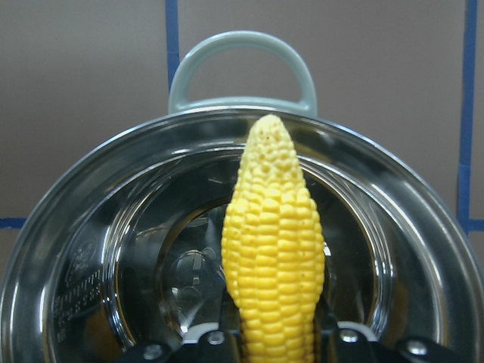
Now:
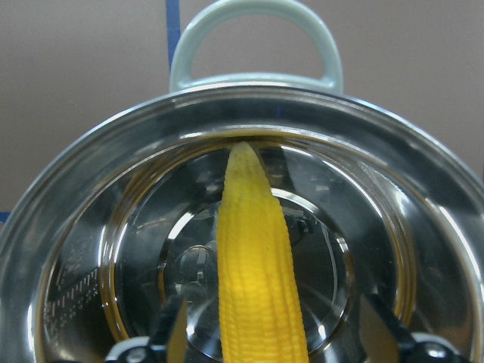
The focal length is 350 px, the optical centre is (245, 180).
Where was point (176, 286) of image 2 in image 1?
[173, 289]
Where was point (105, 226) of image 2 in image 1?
[108, 230]
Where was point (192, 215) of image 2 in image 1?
[187, 222]
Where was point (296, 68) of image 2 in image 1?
[287, 90]
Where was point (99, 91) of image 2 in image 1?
[104, 108]
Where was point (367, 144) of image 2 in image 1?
[346, 162]
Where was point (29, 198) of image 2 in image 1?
[42, 204]
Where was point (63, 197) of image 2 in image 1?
[73, 203]
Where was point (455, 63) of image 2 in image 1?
[434, 88]
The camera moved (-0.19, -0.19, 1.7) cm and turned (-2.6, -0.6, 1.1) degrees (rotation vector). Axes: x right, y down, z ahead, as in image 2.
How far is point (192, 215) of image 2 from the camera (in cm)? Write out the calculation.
Match in image 1: (187, 222)
Lens distortion: small
Corrected for the turn = (187, 222) rotated by (2.6, 0.6, -1.1) degrees = (192, 207)
Disparity in y = 207 - 215 = -8 px, too small to triangulate
Depth by eye ≈ 23.9 cm
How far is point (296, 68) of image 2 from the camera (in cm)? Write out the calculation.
Match in image 1: (287, 90)
Lens distortion: small
Corrected for the turn = (287, 90) rotated by (2.6, 0.6, -1.1) degrees = (289, 72)
Disparity in x = 289 - 296 = -7 px, too small to triangulate
Depth by eye ≈ 25.9 cm
